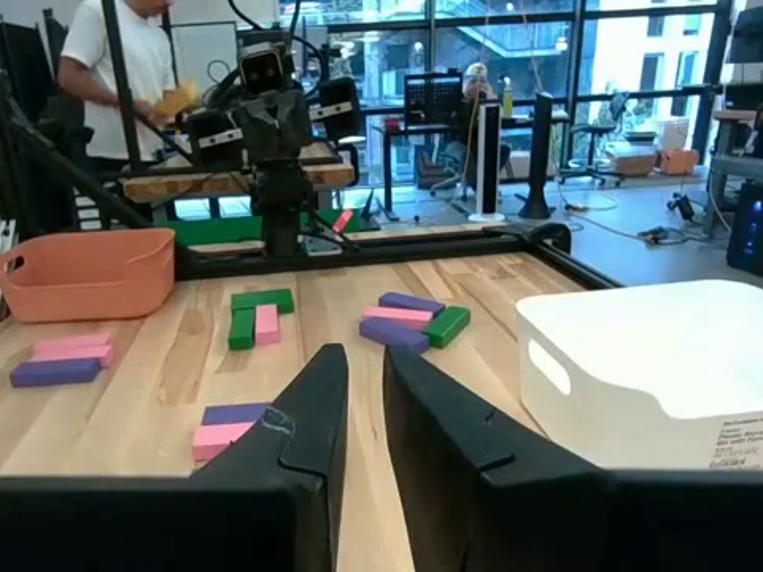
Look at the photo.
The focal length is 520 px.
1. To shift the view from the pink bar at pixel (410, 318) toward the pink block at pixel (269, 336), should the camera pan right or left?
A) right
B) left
B)
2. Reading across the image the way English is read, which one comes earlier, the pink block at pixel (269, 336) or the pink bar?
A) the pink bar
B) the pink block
B)
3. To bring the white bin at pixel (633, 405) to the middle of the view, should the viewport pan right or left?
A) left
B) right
B)
